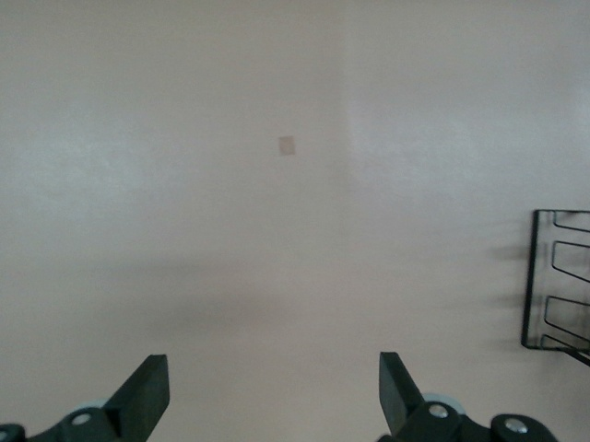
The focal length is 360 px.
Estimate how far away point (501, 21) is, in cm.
54.2
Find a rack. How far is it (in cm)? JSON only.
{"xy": [556, 321], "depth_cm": 57.2}
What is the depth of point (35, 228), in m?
0.588
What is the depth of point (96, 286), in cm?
59.2
